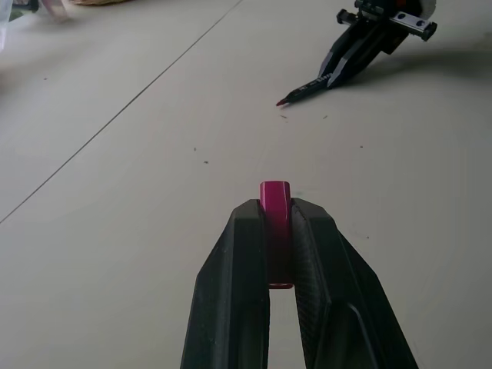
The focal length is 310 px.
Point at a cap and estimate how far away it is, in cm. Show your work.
Position in the image: (276, 202)
Endpoints: (274, 181), (280, 288)
Size in the image = sqrt((280 - 274)**2 + (288 - 181)**2) = 107 px
True size ~ 3.3 cm
Depth = focal length * true size / size in the image = 310 * 3.3 / 107 = 9.6 cm
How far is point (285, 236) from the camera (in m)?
0.088
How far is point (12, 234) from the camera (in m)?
0.219
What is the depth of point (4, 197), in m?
0.248
